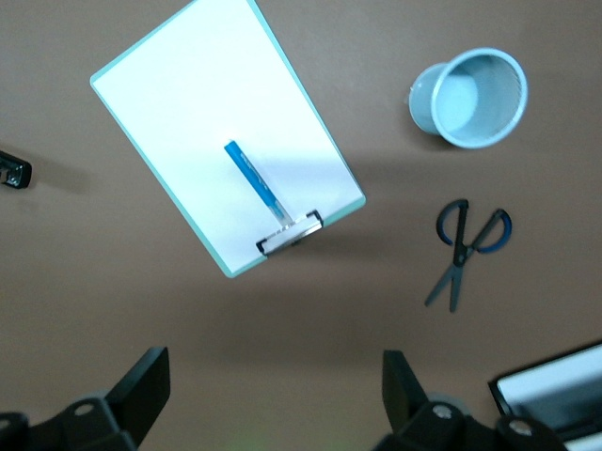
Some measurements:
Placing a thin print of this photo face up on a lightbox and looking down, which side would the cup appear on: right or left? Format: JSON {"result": "right"}
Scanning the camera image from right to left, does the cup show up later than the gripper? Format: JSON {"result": "no"}
